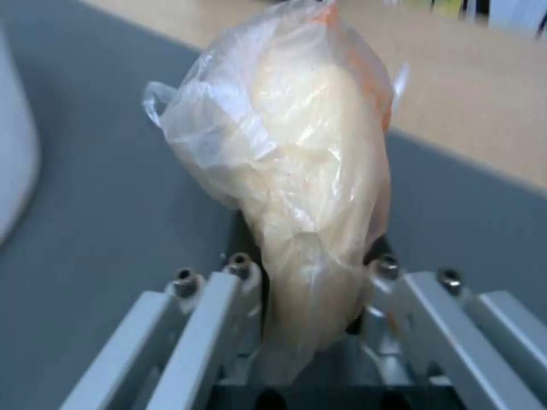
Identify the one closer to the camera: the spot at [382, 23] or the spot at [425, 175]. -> The spot at [425, 175].
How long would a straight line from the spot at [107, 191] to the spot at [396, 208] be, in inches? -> 7 in.
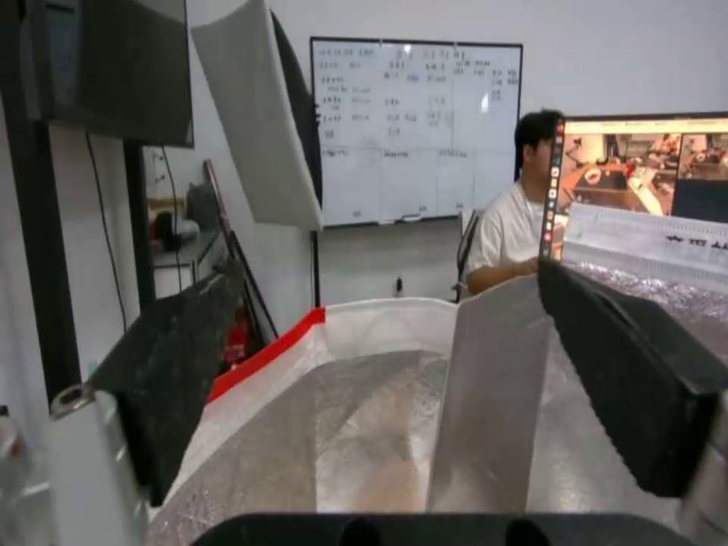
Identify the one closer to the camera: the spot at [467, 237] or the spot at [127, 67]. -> The spot at [127, 67].
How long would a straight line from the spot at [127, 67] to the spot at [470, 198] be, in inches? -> 99 in.
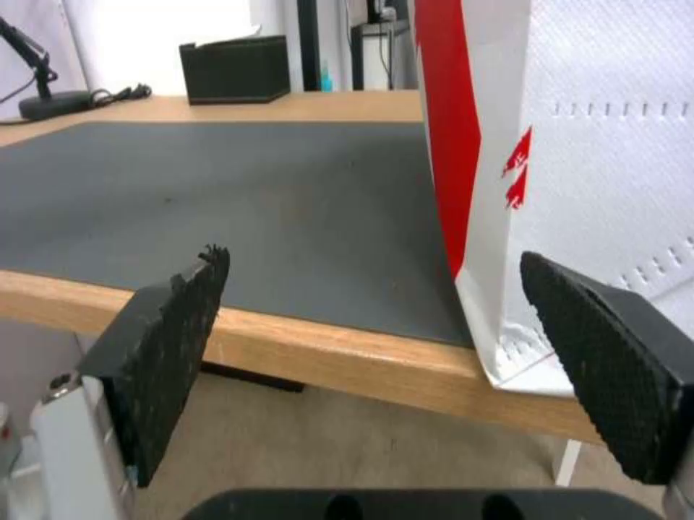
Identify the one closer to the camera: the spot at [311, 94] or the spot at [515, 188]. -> The spot at [515, 188].
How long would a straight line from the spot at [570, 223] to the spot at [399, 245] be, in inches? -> 5 in.
